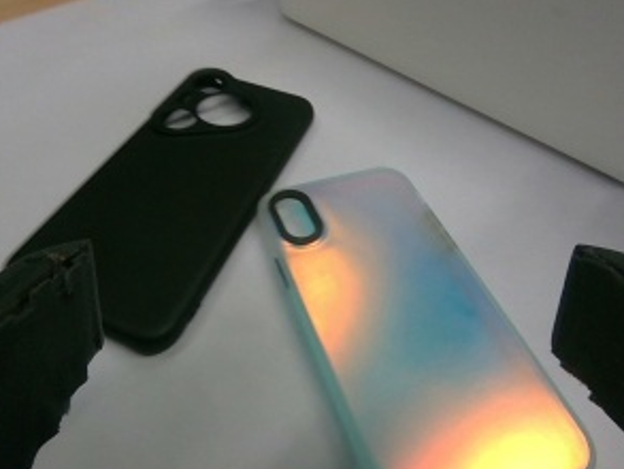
Along the viewing direction, how far away is the point at 250,73 (mm)?
287 mm.

Along the viewing direction, how far away is the point at 60,77 (mm)?
269 mm.

Along the viewing direction, how far away is the point at 294,229 (mm)?
207 mm.

Along the viewing direction, how far away is the point at 231,286 (mm)?
186 mm.

Along the viewing direction, how far away is the point at 305,188 (mm)?
225 mm.

Along the viewing direction, how far away is the point at 109,156 (mm)?
214 mm.

